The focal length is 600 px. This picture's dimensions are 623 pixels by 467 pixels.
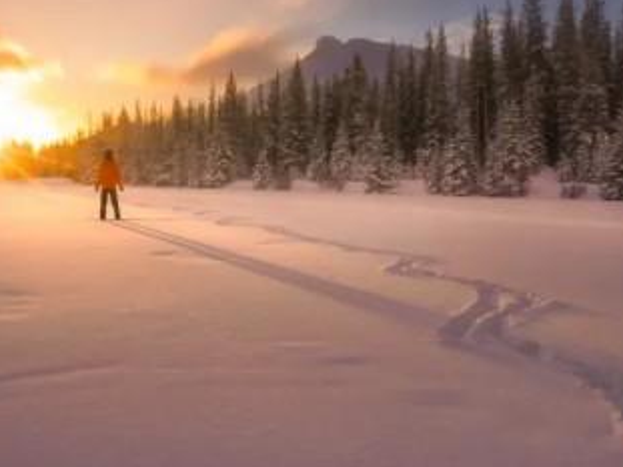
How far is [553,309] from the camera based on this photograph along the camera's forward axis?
584 centimetres

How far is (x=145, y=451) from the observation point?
9.36 ft

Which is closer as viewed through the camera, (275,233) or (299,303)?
(299,303)

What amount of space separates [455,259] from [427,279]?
1942 mm

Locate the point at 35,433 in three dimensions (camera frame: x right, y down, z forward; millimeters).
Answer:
(-1349, 994, 3095)

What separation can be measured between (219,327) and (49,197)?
37.8 m

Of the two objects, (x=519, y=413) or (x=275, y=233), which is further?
(x=275, y=233)

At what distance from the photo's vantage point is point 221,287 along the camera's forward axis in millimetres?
7111

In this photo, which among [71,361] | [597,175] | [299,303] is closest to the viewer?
[71,361]

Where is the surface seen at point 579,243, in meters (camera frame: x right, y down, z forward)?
(5.34, 0.21, 11.54)

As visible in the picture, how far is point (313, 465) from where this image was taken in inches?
106

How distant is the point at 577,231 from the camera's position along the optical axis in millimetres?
14172

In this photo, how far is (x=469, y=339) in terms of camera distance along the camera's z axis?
480cm

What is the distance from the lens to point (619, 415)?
3.24 meters

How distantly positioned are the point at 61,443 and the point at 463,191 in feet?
132

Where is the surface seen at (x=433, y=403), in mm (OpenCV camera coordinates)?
(715, 979, 3407)

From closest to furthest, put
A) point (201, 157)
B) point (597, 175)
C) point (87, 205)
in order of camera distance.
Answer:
point (87, 205) < point (597, 175) < point (201, 157)

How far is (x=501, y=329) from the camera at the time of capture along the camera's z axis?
5124 mm

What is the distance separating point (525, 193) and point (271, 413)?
39.7 meters

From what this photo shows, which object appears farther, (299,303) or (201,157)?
(201,157)

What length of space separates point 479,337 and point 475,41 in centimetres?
5954

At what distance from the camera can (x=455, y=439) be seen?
115 inches

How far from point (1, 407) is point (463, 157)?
40.4 metres
